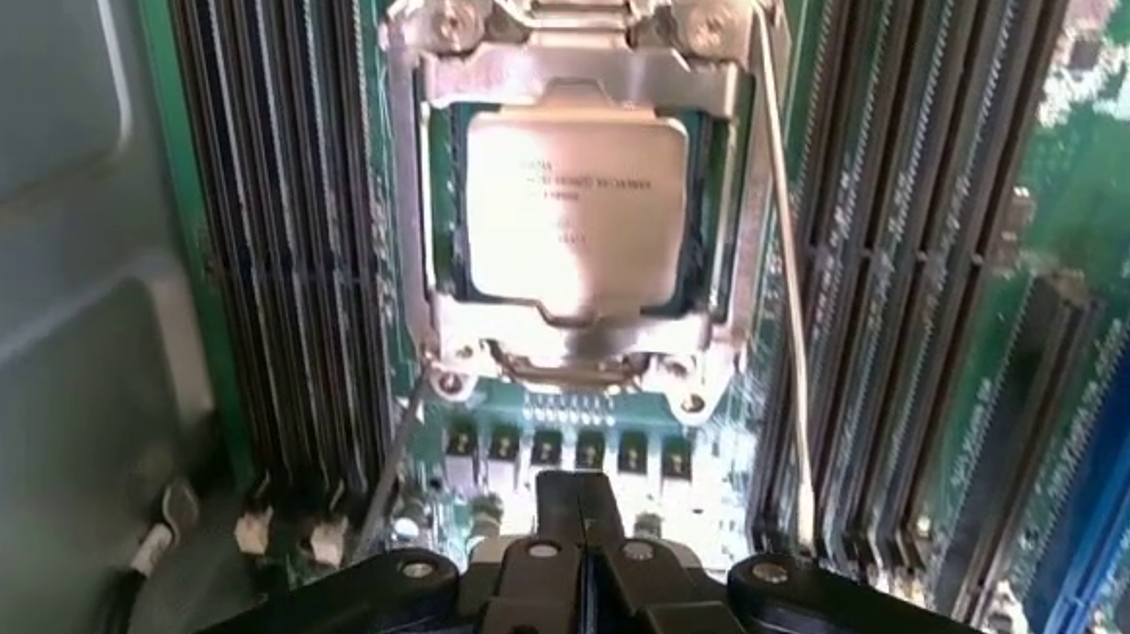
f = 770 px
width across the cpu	4.4 centimetres.
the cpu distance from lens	15.3 centimetres.
